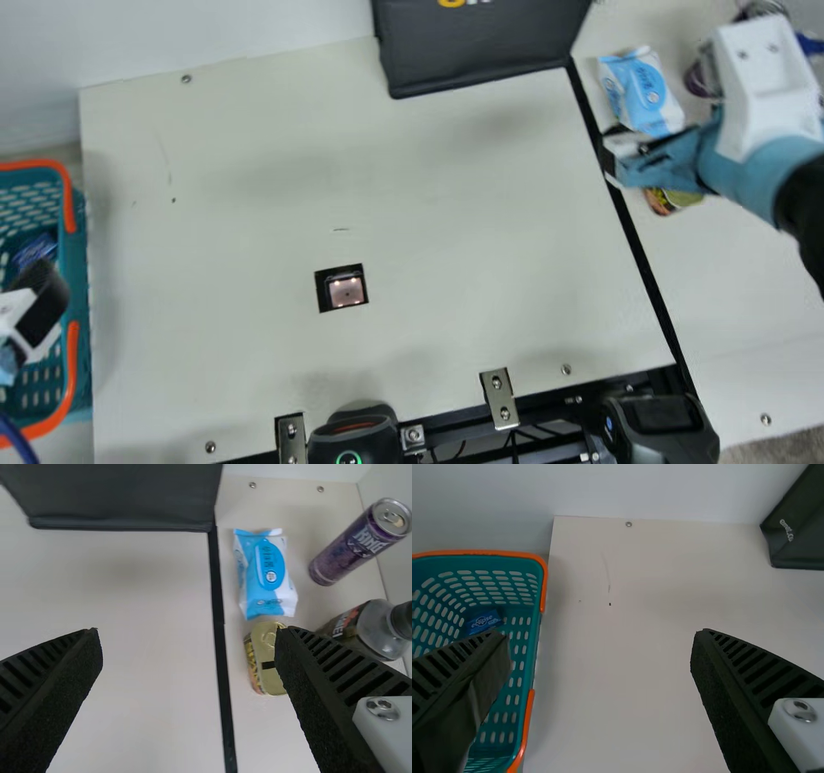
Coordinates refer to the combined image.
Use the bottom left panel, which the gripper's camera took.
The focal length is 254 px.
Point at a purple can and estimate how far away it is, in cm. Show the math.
Location: (351, 548)
Edges: (349, 526), (370, 559)
Apparent span = √((370 - 349)² + (559 - 526)²) = 39 px
Physical span ≈ 5.3 cm
Depth = focal length × physical span / apparent span = 254 × 5.3 / 39 = 34.5 cm
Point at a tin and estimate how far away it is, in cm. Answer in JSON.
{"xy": [267, 657], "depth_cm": 34.4}
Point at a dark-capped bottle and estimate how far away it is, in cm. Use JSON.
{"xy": [367, 628], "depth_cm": 28.9}
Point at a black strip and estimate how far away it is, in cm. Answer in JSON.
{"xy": [219, 650], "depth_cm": 38.9}
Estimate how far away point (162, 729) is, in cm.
34.8
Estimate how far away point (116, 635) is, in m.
0.38
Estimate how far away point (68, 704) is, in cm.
8.6
